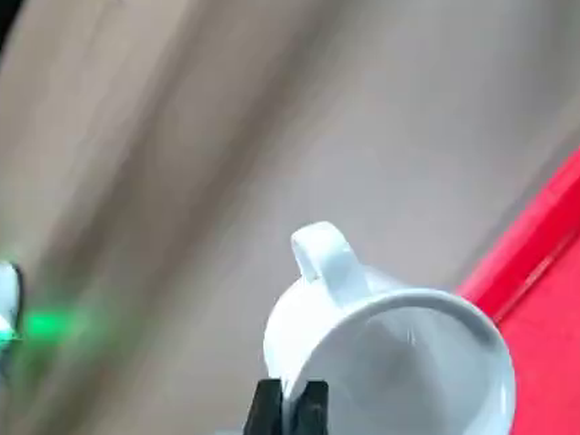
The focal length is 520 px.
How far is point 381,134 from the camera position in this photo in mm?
471

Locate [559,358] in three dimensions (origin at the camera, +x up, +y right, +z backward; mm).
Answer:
(-93, 179, -330)

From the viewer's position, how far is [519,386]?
1.130 ft

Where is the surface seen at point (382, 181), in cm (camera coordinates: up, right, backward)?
(3.2, 8.3, -46.1)

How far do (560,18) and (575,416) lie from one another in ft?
0.927

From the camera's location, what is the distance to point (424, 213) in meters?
0.425

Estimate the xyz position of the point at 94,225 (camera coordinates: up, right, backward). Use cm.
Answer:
(-1.3, -31.0, -84.3)

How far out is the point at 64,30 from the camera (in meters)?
1.099

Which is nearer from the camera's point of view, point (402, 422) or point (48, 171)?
point (402, 422)

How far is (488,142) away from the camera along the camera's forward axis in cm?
39.6

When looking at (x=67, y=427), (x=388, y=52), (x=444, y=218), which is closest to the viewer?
(x=444, y=218)

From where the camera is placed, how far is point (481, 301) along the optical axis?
351mm

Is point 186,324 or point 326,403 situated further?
point 186,324

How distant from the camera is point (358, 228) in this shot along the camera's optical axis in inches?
18.52

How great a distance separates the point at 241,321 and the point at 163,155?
0.946ft

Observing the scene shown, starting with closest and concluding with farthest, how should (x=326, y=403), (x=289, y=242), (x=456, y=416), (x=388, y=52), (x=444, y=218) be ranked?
(x=326, y=403) < (x=456, y=416) < (x=444, y=218) < (x=388, y=52) < (x=289, y=242)

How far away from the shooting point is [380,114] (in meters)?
0.477

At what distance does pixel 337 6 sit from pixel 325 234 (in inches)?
17.31

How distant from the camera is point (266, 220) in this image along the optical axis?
22.00 inches

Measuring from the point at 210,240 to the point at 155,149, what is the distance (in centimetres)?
20.3

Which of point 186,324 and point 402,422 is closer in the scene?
point 402,422

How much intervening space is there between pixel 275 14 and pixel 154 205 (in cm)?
30.1

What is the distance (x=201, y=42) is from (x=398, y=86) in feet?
1.161
